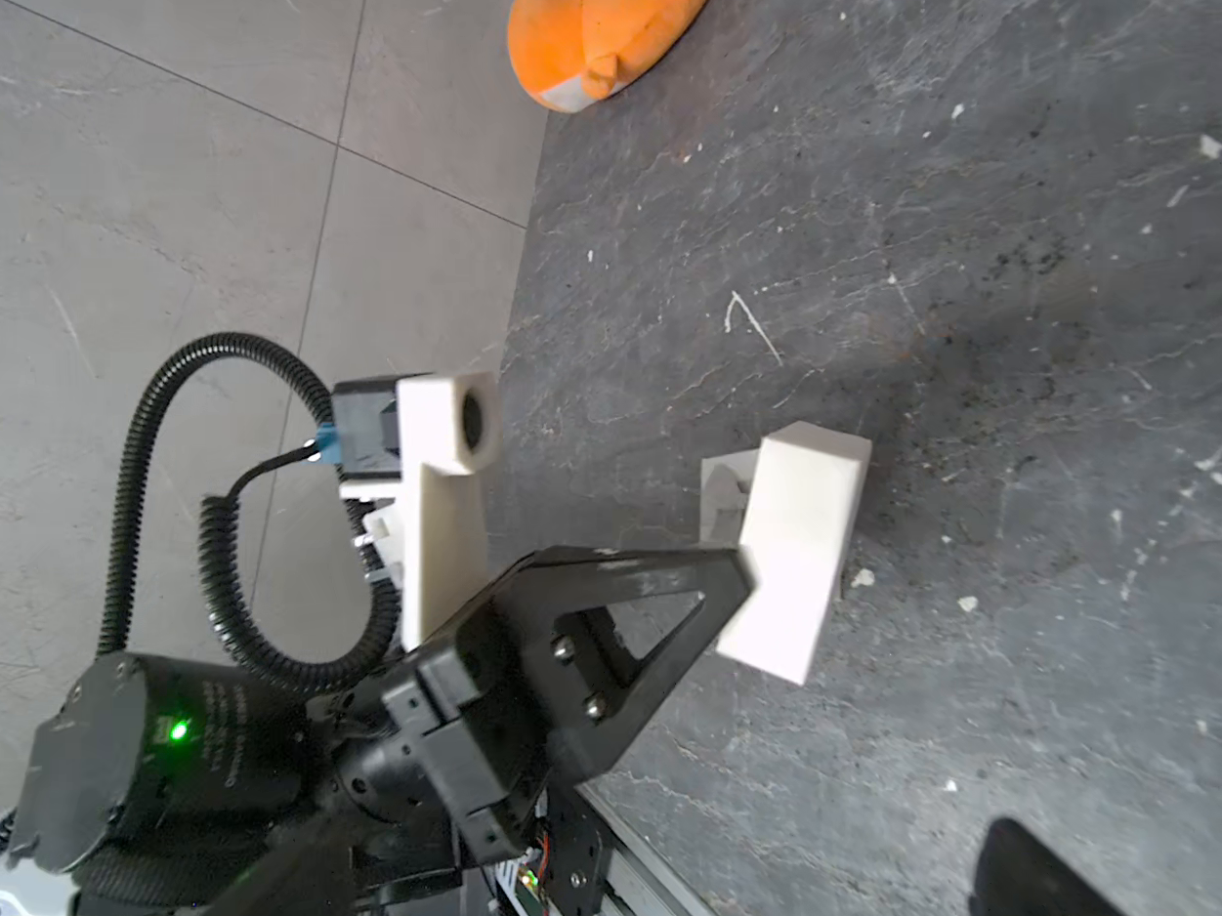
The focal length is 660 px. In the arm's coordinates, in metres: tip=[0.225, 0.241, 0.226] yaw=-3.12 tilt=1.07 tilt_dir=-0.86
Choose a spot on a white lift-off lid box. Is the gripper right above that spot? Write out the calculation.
White lift-off lid box: at (814, 463)
Going straight down, the gripper lands at: (1147, 749)
Gap right in the image: about -0.040 m
Gap up in the image: about 0.082 m
Image right, in the arm's axes = (cos(yaw), sin(yaw)) = (cos(-3.12), sin(-3.12)) = (-1.000, -0.022)
Image up, in the arm's axes = (-sin(yaw), cos(yaw)) = (0.022, -1.000)
Move = gap right * image right + gap up * image up = -0.040 * (-1.000, -0.022) + 0.082 * (0.022, -1.000) = (0.042, -0.081) m
Target = tip + move = (0.225, 0.241) + (0.042, -0.081) = (0.267, 0.160) m
Length of the move = sqrt(0.042^2 + (-0.081)^2) = 0.091 m
Lined up (within 0.02 m)? 0.091 >= 0.02, so no
